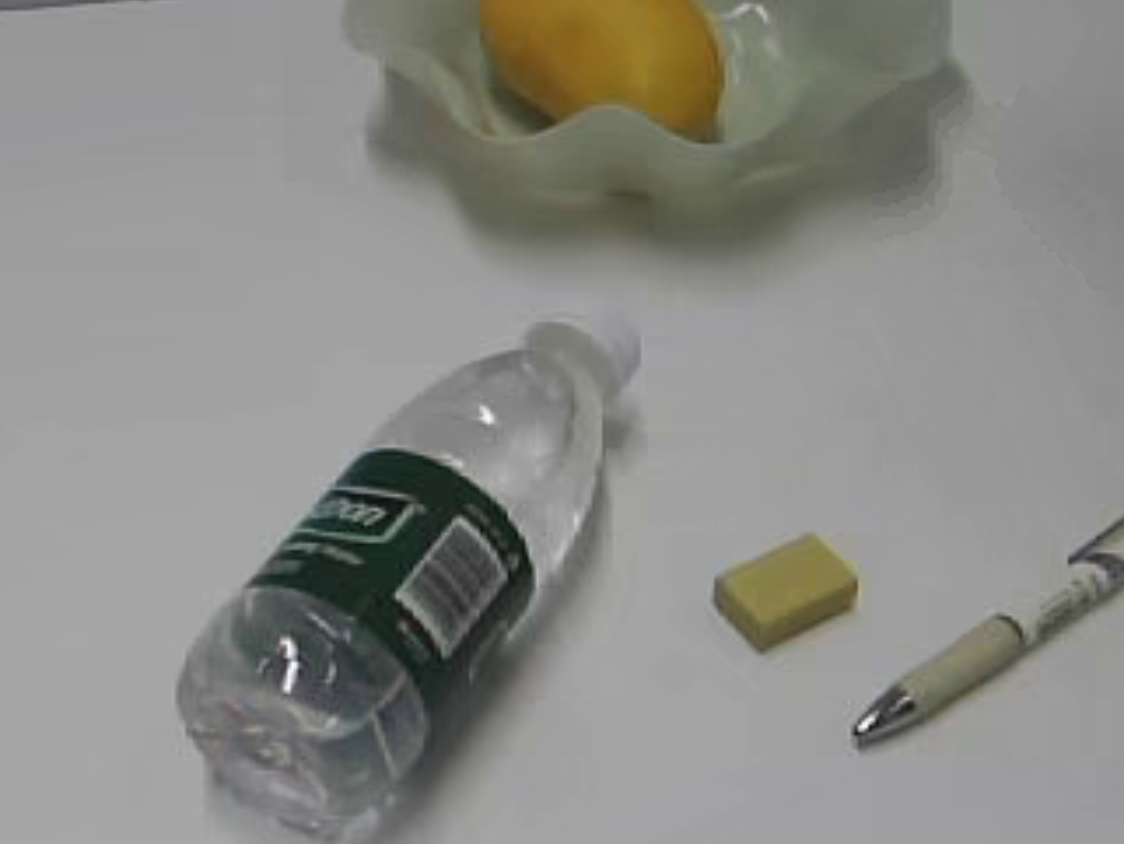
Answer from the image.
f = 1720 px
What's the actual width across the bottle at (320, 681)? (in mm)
Best guess: 56 millimeters.
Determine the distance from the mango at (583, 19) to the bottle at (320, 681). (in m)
The distance is about 0.297 meters.
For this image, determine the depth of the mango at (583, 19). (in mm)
Roughly 578 millimeters from the viewpoint.
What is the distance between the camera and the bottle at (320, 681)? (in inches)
Looks like 15.3 inches.
